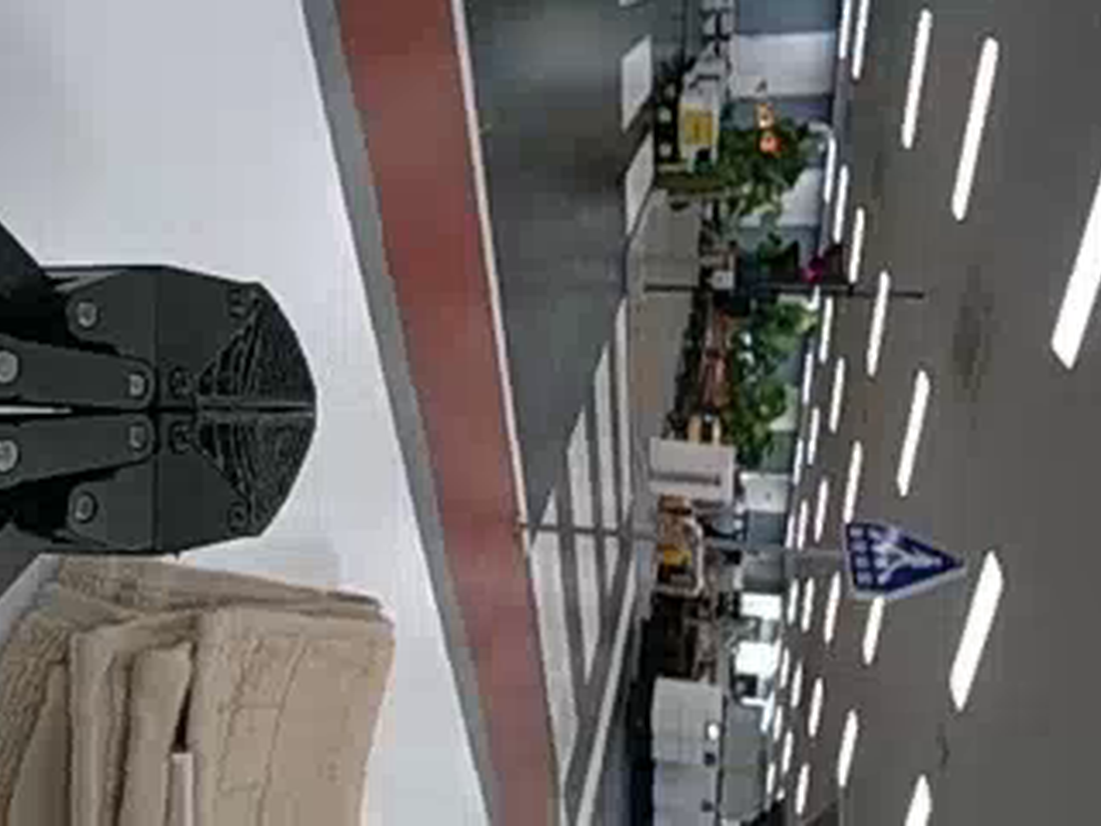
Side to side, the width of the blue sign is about 1.5 ft.
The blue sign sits 10.6 ft from the camera.
